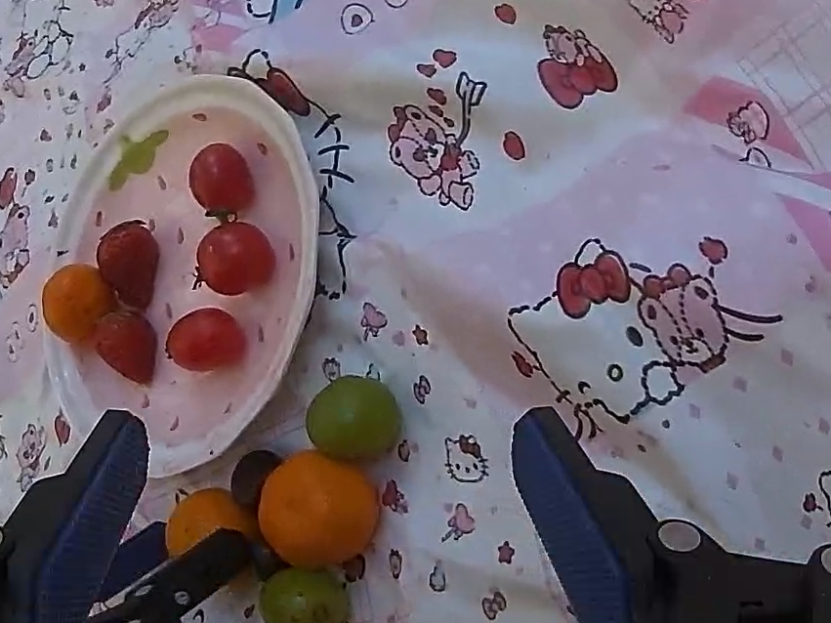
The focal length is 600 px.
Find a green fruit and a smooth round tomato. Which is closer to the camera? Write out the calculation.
Green fruit: at (351, 420), depth ≈ 20.4 cm
Smooth round tomato: at (236, 261), depth ≈ 25.9 cm
Depths: 20.4 < 25.9
Closer: green fruit
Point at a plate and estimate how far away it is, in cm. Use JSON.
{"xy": [134, 178], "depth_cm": 33.7}
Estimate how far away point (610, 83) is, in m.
0.182
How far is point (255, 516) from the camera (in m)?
0.227
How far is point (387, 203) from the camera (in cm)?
23.8
